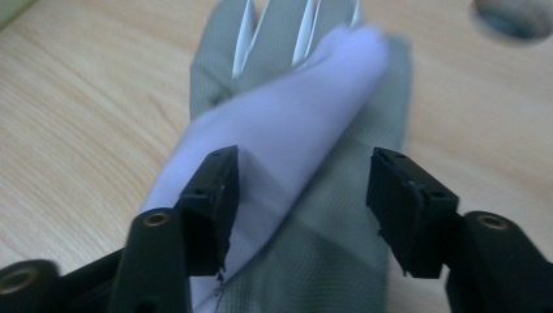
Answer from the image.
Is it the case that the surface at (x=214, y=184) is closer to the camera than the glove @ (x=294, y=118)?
yep
